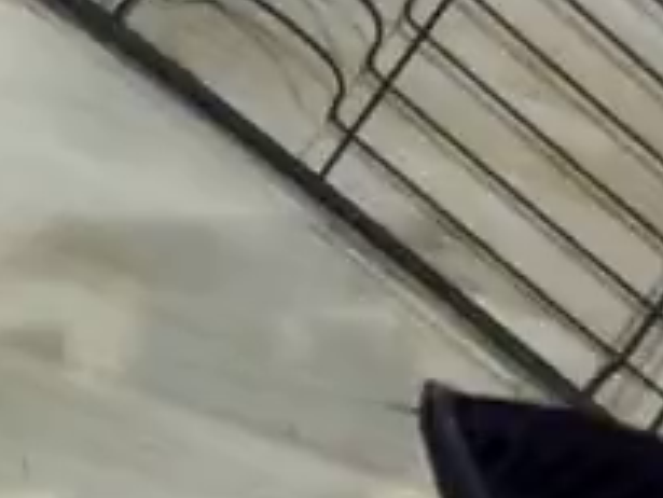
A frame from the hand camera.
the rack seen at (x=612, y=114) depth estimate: 56 cm.
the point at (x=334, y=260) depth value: 53 cm.
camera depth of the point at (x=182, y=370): 50 cm.
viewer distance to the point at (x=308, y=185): 48 cm.
